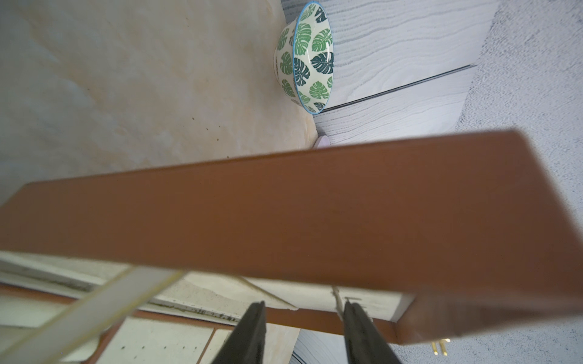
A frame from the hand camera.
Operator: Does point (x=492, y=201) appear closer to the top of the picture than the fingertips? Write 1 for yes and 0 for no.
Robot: 1.
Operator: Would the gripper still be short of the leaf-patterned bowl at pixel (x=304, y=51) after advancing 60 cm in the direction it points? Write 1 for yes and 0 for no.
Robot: 0
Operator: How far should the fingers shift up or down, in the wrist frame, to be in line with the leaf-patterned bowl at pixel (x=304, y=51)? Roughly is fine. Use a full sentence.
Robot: In the wrist camera image, the vertical offset of the leaf-patterned bowl at pixel (x=304, y=51) from the gripper's pointing line is 13 cm up.
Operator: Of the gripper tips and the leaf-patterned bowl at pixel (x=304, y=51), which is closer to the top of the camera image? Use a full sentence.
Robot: The leaf-patterned bowl at pixel (x=304, y=51) is closer to the top edge than the gripper tips.
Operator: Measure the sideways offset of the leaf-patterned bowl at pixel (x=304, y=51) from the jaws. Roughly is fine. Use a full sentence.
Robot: Seen from the wrist camera, the leaf-patterned bowl at pixel (x=304, y=51) is offset from the fingertips by 1 cm to the right.
